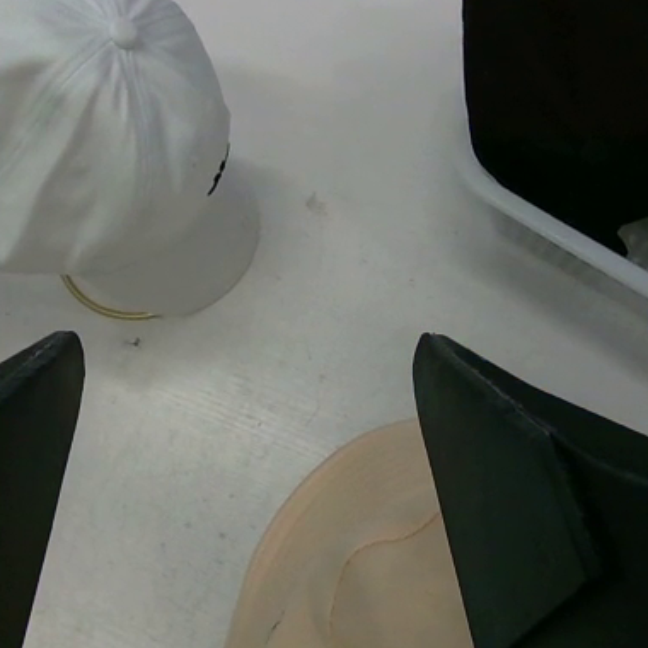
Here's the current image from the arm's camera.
A rangefinder aimed at the tan hat at pixel x=350, y=582 accidentally measured the black bucket hat at pixel x=601, y=57 instead. Is the resulting reading for the tan hat at pixel x=350, y=582 too low or too high?
Answer:
too high
In standard pixel coordinates, does the black bucket hat at pixel x=601, y=57 have a larger x-coordinate than the tan hat at pixel x=350, y=582?
Answer:
yes
In the camera's view, which way, left or right, should the black bucket hat at pixel x=601, y=57 be pushed to move it away from the gripper?
Answer:
right
